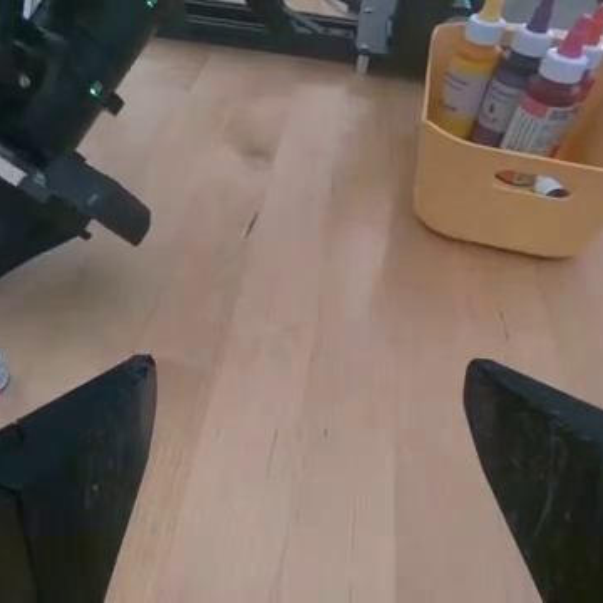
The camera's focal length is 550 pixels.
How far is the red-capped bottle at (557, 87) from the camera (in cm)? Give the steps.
Actual span ~ 3.2 cm
Edge pixels: (534, 77), (578, 97)
Span in the image = sqrt((578 - 534)**2 + (97 - 77)**2) = 48 px
Depth = focal length * actual span / span in the image = 550 * 3.2 / 48 = 36.7 cm
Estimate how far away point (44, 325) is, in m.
0.30
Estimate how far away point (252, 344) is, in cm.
29.8
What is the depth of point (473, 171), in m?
0.32
